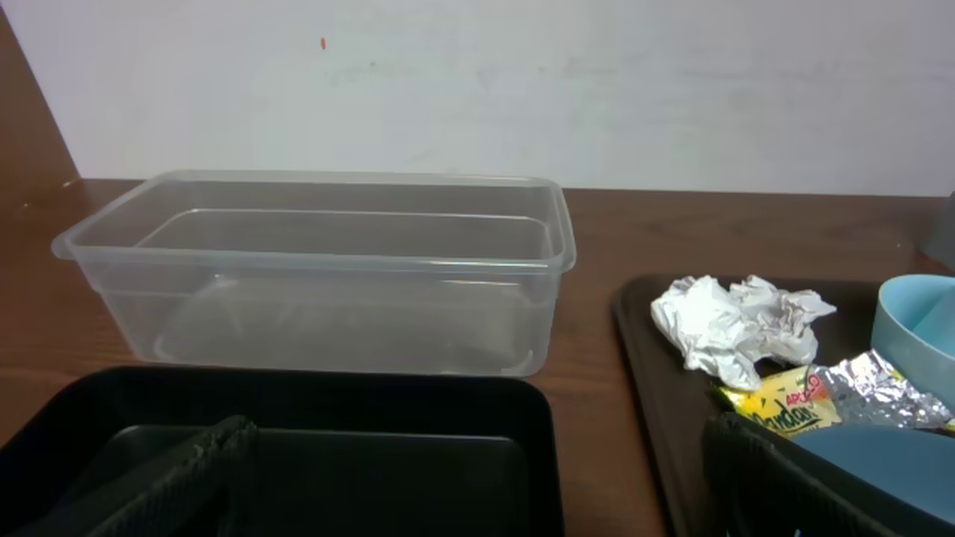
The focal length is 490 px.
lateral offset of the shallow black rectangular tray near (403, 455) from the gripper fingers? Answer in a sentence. I need to move sideways to line up with the shallow black rectangular tray near (403, 455), and the move is 44 millimeters to the left.
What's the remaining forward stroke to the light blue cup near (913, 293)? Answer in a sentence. Along the gripper's pointing direction, the light blue cup near (913, 293) lies ahead of the fingertips by 235 millimeters.
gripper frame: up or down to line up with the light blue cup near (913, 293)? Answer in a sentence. In the gripper's own frame, the vertical direction toward the light blue cup near (913, 293) is down.
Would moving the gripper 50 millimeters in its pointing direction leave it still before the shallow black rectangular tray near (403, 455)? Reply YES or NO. YES
